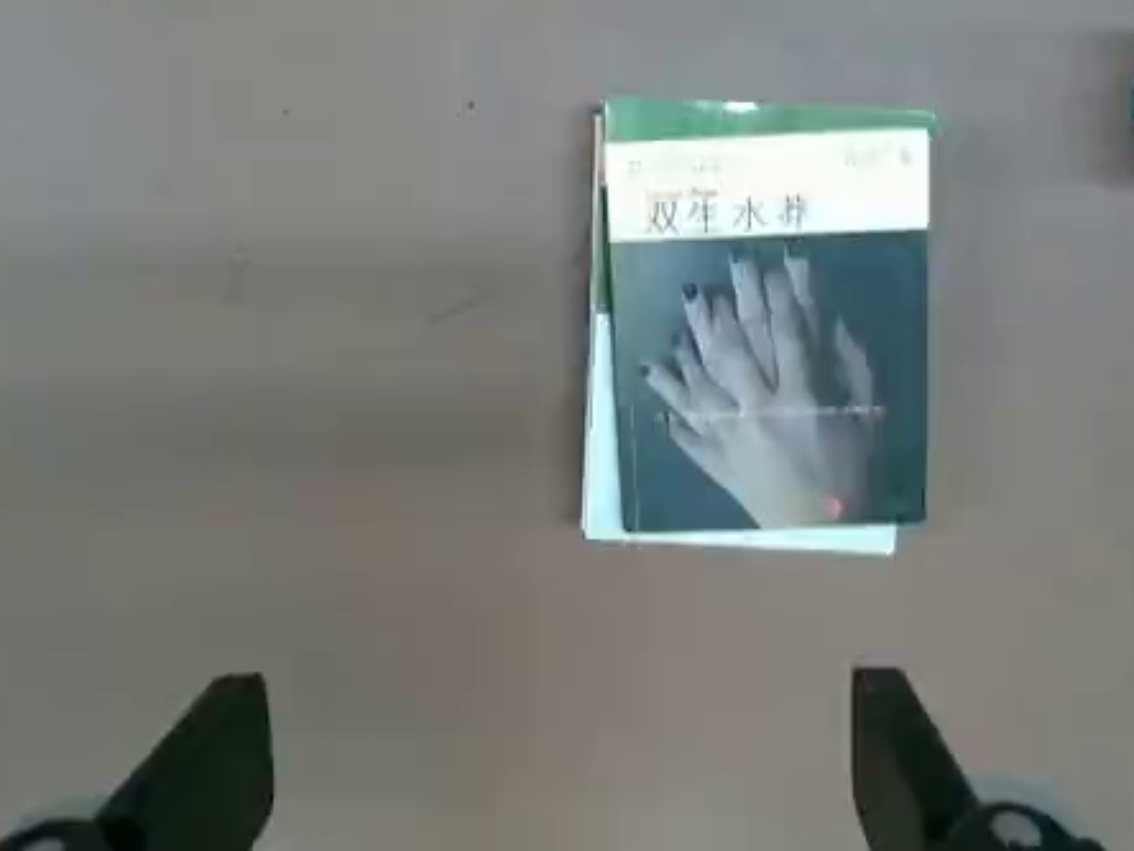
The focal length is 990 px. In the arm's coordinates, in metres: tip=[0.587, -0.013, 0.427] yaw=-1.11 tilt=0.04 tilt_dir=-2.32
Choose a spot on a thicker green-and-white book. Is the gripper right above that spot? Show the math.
Thicker green-and-white book: at (601, 456)
Going straight down, the gripper lands at: (601, 325)
Gap right in the picture ≈ -0.001 m
Gap up in the picture ≈ -0.072 m
Picture right, in the arm's axes = (cos(yaw), sin(yaw)) = (cos(-1.11), sin(-1.11)) = (0.445, -0.896)
Picture up, in the arm's axes = (-sin(yaw), cos(yaw)) = (0.896, 0.445)
Move = gap right × picture right + gap up × picture up = -0.001 × (0.445, -0.896) + (-0.072) × (0.896, 0.445) = (-0.065, -0.031) m
New position = tip + move = (0.587, -0.013) + (-0.065, -0.031) = (0.522, -0.044) m
Length of the move = √((-0.065)² + (-0.031)²) = 0.072 m
Lined up (within 0.02 m)? 0.072 ≥ 0.02, so no
